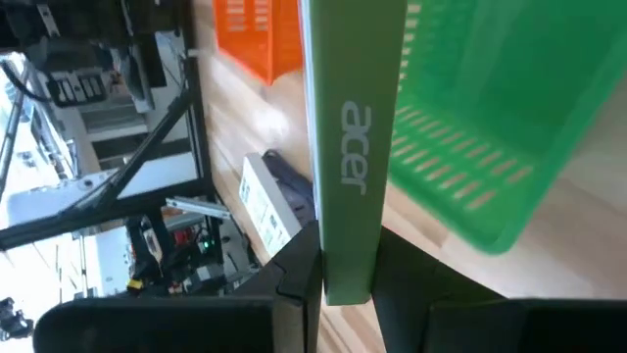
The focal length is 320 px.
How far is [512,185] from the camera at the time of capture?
0.133 meters

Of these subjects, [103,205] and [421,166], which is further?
[103,205]

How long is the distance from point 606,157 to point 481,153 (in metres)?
0.045

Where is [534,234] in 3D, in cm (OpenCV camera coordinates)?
(10.5, 2.7, 15.2)

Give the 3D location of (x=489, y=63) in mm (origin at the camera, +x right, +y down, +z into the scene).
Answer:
(82, -55, 148)

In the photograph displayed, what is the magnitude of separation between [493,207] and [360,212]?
0.076m

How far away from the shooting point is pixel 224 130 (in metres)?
0.557

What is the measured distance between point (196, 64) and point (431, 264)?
0.622 metres

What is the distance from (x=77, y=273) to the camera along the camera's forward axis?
4.364m

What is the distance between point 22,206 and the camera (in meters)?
3.451

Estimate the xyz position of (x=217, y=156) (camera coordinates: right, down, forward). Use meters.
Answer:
(-0.197, -0.047, 0.646)

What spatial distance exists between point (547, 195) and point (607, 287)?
0.142ft

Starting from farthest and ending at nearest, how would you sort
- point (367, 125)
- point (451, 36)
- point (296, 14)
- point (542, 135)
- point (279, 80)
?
point (279, 80) > point (296, 14) > point (451, 36) > point (542, 135) > point (367, 125)

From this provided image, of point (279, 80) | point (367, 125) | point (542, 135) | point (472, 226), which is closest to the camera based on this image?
point (367, 125)

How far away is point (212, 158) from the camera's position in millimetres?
703

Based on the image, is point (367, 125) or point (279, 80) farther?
point (279, 80)

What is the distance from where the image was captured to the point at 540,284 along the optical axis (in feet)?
0.511

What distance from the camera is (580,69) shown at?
0.396 feet

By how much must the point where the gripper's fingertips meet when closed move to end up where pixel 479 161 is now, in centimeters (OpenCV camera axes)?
(6.5, -2.7, 3.7)

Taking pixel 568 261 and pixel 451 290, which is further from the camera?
pixel 568 261

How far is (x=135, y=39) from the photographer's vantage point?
1.705ft

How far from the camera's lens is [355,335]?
0.337 metres

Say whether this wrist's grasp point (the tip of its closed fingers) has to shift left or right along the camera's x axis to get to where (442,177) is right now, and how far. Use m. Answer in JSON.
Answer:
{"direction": "right", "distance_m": 0.044}

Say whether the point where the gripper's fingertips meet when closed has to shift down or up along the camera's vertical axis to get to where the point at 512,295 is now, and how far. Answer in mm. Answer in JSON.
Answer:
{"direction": "down", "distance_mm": 44}

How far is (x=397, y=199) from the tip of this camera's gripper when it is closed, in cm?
12.8

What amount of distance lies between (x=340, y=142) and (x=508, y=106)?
0.121 meters

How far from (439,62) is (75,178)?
4898 millimetres
